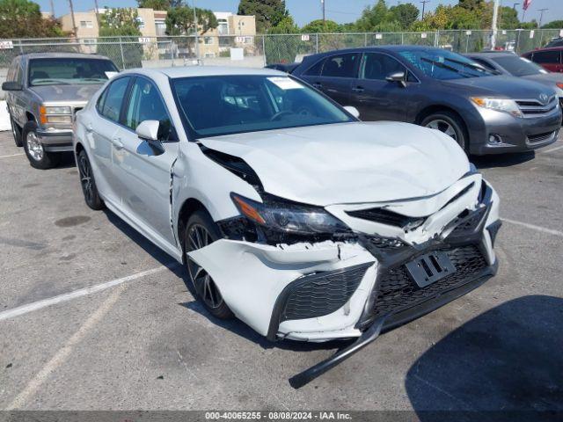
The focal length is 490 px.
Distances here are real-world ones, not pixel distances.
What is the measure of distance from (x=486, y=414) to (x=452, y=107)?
5.21 meters

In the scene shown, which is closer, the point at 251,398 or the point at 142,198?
the point at 251,398

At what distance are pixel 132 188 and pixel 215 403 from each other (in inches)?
87.1

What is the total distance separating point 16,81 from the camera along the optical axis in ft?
29.1

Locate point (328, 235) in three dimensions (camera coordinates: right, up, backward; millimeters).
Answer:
(243, -125, -2547)

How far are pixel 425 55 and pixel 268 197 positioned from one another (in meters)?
6.05

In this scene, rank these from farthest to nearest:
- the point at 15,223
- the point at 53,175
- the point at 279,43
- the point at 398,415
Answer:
the point at 279,43 → the point at 53,175 → the point at 15,223 → the point at 398,415

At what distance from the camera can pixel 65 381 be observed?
9.22ft

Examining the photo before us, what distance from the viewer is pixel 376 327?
8.42ft

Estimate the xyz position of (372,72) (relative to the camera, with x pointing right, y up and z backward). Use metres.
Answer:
(1.48, 2.26, -8.05)

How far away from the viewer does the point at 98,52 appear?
2169 cm

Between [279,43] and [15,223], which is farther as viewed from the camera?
[279,43]

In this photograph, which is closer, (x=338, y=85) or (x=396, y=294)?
(x=396, y=294)

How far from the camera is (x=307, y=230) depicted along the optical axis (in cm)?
255

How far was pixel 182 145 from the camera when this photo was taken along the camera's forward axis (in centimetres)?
341

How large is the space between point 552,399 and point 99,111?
466 centimetres

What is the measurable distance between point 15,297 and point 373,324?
111 inches

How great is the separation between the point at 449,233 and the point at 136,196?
257cm

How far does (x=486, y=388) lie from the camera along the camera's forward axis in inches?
103

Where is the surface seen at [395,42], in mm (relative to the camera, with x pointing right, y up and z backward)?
(6112, 9039, -26516)

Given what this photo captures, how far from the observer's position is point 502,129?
658 centimetres

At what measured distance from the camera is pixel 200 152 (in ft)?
10.6

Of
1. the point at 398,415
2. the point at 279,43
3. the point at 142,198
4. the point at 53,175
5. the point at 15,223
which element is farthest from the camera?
the point at 279,43
